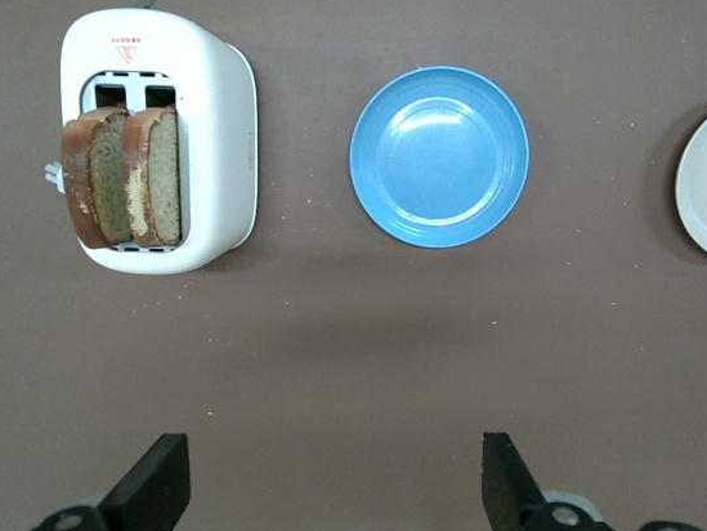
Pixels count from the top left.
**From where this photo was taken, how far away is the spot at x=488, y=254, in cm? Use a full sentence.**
The distance between the lens and the spot at x=488, y=254 is 59.3 cm.

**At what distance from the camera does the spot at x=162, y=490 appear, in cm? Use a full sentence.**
The z-distance from the camera to the spot at x=162, y=490 is 13.5 cm.

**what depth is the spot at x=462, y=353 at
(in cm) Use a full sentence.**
Looking through the camera, the spot at x=462, y=353 is about 62.2 cm away.

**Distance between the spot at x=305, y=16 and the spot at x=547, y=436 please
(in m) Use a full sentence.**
A straight line from the spot at x=305, y=16 to the spot at x=547, y=436 would be 0.591 m long.

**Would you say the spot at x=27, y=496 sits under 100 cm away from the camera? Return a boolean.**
True

